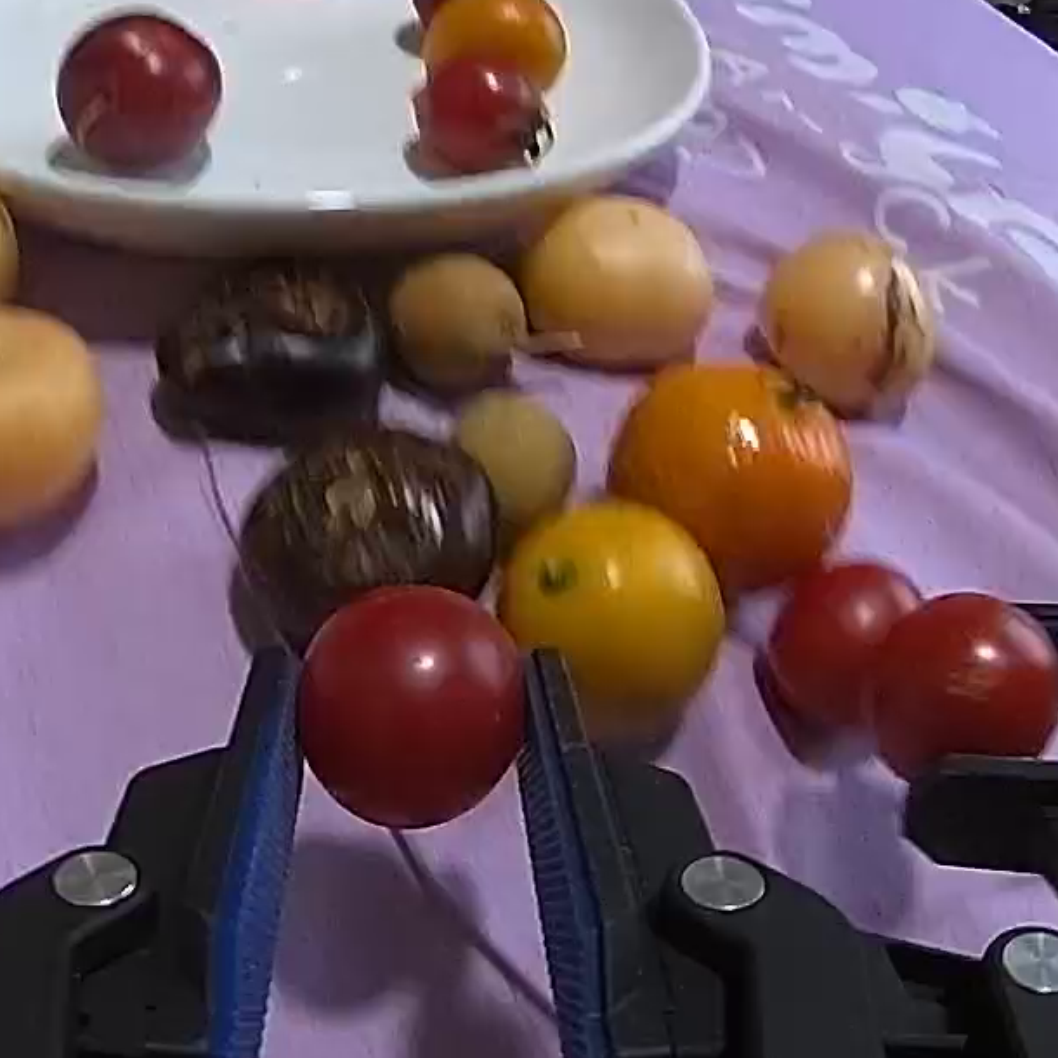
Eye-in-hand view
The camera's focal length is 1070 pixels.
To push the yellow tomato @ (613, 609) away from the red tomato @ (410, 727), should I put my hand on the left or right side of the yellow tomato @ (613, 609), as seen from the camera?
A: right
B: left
B
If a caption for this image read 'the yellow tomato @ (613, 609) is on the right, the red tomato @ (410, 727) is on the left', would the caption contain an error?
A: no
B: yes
A
